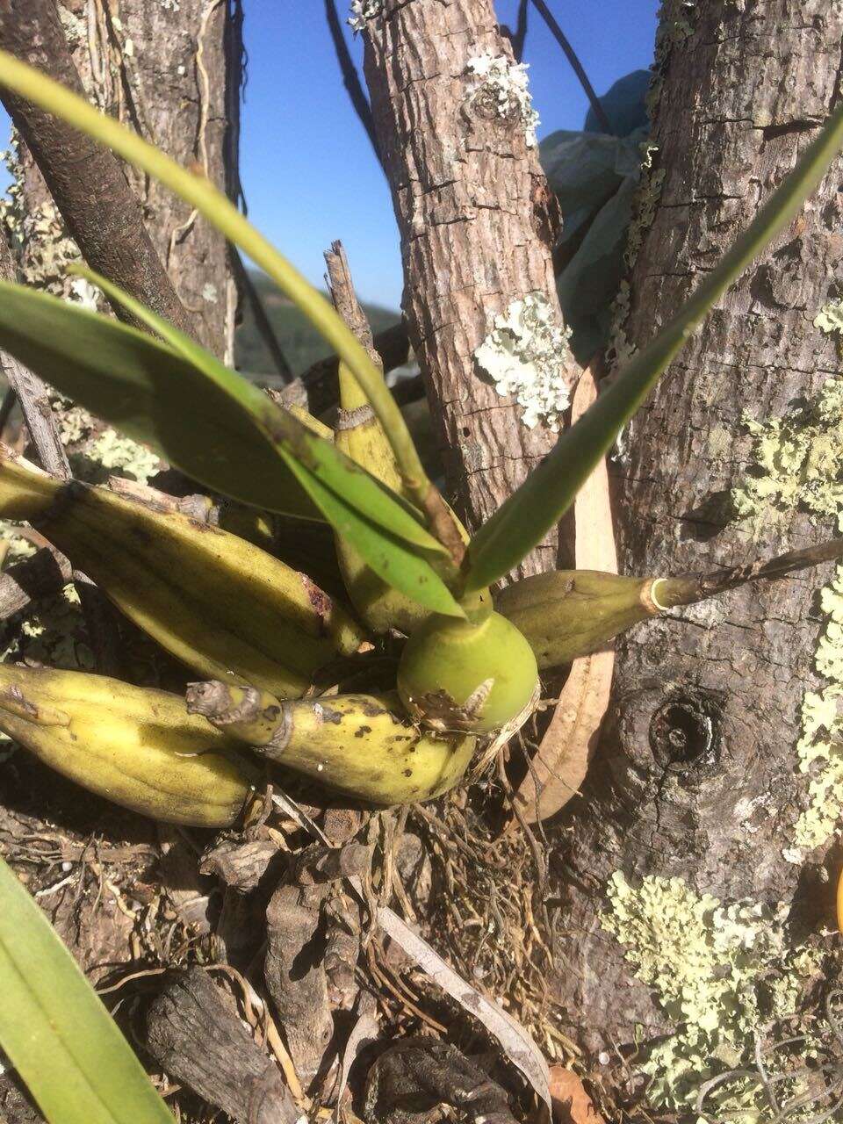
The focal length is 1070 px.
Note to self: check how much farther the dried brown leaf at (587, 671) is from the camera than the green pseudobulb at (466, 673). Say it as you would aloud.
six centimetres
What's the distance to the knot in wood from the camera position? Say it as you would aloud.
twenty-six centimetres
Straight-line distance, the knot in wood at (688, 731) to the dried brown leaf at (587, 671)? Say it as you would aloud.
three centimetres
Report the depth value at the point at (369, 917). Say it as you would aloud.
twenty-seven centimetres
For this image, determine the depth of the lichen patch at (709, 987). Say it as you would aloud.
twenty-seven centimetres
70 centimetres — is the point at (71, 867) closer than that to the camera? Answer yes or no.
yes
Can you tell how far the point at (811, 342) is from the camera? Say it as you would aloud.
twenty-five centimetres
